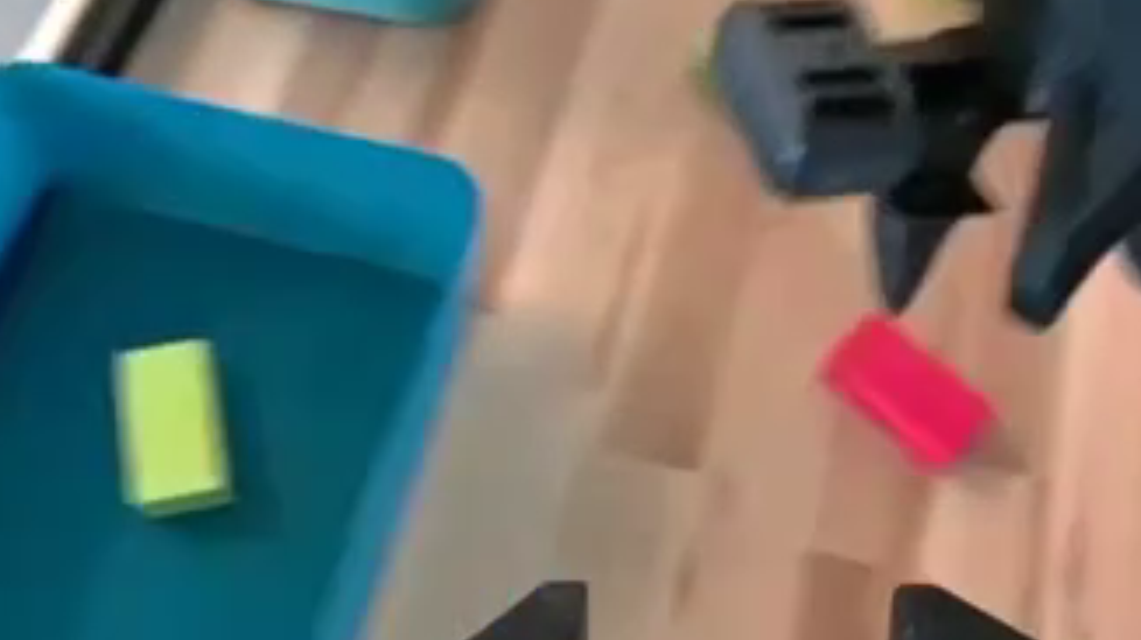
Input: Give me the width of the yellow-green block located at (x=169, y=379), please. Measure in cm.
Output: 3.5
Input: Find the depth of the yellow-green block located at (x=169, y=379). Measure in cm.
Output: 40.4
